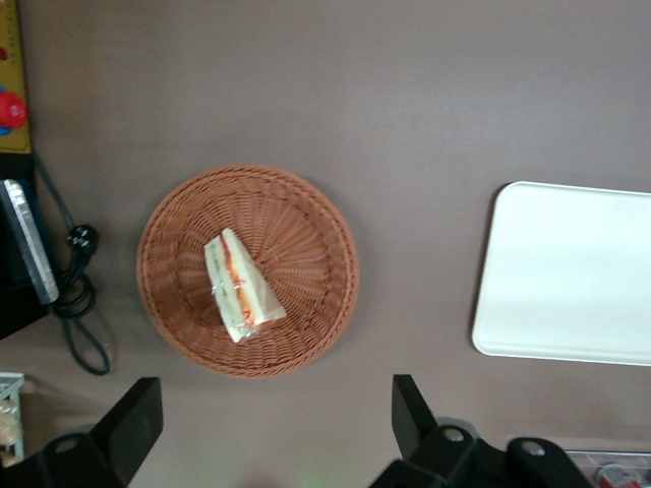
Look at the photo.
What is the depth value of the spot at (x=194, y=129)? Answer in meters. 0.532 m.
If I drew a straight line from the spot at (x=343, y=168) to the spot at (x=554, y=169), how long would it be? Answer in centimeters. 30.0 cm.
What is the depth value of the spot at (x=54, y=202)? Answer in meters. 0.547 m.
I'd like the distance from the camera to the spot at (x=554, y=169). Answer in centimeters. 55.5 cm.
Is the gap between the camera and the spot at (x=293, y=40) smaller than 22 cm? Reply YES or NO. NO.
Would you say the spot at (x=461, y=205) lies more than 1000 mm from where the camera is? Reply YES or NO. NO.
